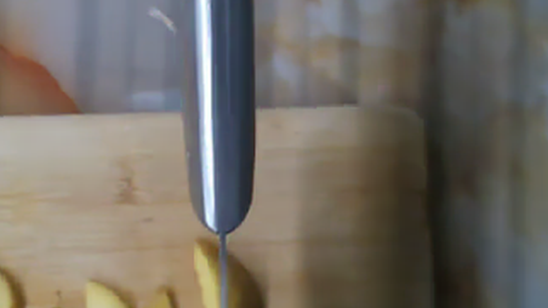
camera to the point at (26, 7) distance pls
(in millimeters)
338 mm.
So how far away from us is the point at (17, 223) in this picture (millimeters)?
312 mm.
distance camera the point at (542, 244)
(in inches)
14.3 in.
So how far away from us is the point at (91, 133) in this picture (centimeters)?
32.0 cm.
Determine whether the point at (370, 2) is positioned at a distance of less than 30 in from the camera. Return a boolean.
True
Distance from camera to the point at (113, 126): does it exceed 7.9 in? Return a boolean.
True
